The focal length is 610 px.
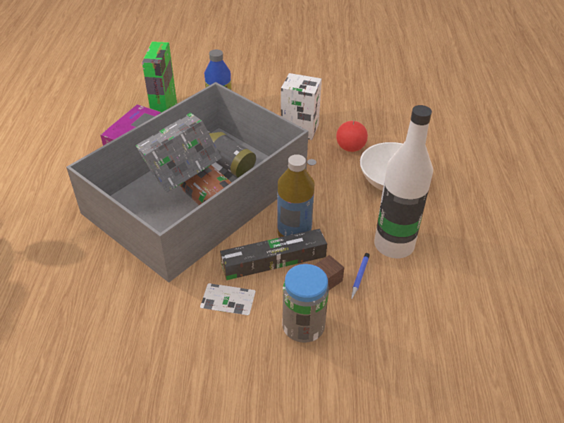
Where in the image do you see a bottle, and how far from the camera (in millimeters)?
[233, 154], 1199 millimeters

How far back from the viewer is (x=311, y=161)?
51.47 inches

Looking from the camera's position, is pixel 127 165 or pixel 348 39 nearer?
pixel 127 165

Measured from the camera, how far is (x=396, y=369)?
0.95 meters

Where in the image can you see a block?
(331, 271)

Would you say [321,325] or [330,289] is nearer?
[321,325]

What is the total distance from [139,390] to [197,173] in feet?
1.29

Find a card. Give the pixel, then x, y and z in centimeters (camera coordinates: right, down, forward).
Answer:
(228, 299), at (-9.3, 15.1, 104.2)

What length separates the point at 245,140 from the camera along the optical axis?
1342 mm

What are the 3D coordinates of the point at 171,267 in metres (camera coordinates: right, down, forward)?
(-0.192, 0.097, 1.052)

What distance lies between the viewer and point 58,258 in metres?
1.10

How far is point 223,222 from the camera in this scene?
1.11 m

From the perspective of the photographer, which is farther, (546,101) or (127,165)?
(546,101)

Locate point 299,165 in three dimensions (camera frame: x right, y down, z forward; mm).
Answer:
(31, -78, 1027)

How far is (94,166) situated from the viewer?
1.15 metres

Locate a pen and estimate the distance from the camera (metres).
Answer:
(360,273), 1.074 metres

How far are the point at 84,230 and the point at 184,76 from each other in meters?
0.56

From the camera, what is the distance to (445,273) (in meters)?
1.09

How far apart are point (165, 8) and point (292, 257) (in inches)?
41.94

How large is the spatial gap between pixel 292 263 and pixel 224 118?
422 mm

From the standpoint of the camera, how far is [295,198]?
105.5cm
